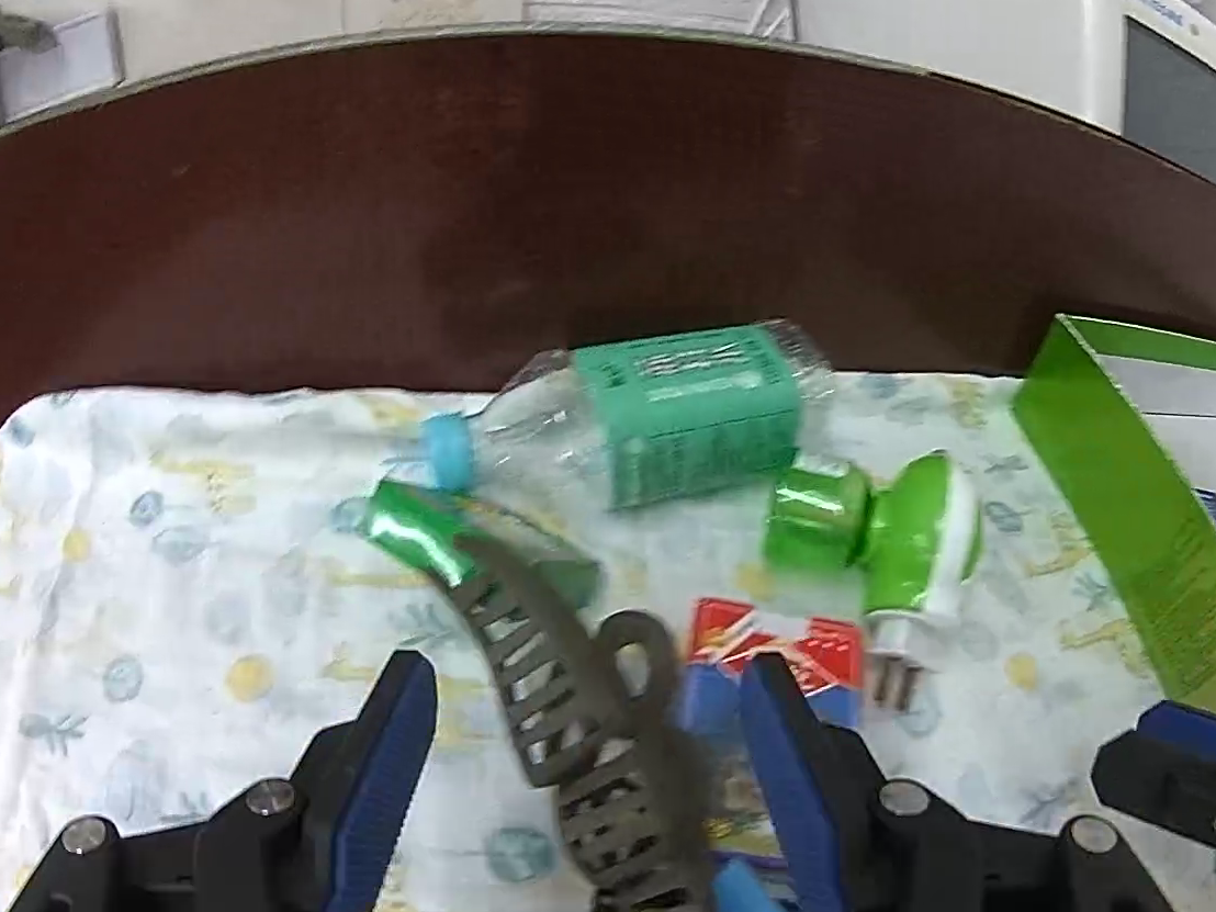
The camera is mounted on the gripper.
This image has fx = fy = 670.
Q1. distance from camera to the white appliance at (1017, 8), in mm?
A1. About 258 mm.

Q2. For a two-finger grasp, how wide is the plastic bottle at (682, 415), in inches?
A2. About 2.3 in.

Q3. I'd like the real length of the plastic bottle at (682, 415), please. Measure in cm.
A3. About 14.8 cm.

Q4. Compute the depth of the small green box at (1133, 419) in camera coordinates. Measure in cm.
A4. About 23.0 cm.

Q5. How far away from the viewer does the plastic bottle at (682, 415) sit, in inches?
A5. About 8.9 in.

